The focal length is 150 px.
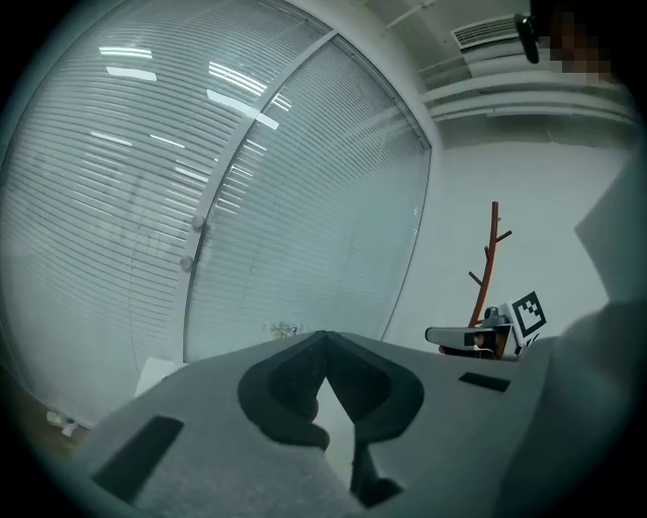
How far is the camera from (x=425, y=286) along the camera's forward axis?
34.28 inches

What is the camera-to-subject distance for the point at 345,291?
0.67 metres

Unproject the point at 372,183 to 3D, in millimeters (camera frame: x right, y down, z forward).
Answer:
(229, -350, 661)

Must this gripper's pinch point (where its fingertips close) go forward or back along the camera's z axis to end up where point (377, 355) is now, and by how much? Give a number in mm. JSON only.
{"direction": "back", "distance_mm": 42}

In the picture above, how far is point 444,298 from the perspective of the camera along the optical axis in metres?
0.77

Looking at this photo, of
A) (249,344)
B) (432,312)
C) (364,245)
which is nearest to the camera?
(249,344)

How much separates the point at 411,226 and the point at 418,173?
0.40 meters

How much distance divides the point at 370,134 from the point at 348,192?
0.36 m

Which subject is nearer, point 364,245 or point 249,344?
point 249,344

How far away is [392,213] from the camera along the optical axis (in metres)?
0.78

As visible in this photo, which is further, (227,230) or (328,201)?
(328,201)

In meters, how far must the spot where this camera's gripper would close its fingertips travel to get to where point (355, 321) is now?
0.71

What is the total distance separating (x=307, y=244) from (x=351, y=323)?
0.48 metres

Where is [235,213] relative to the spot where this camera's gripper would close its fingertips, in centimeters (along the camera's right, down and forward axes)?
(-25.8, -17.6, 27.4)

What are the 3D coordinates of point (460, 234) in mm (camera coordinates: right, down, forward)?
(880, -152, 787)

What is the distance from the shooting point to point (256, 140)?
364 millimetres

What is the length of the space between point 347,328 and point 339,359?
710 mm

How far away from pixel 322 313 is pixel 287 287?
0.21 meters

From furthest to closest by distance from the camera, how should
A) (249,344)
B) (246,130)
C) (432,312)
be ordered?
(432,312), (249,344), (246,130)

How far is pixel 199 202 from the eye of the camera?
310mm

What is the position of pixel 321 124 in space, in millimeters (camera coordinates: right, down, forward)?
(-8, -499, 466)

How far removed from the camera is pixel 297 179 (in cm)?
46.6

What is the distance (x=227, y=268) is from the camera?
398mm

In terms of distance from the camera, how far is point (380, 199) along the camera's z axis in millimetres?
708

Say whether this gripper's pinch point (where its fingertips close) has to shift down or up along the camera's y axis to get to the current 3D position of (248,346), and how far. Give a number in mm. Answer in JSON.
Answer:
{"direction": "down", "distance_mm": 259}

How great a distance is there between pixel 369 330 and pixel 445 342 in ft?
2.43

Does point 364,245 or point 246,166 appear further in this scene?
point 364,245
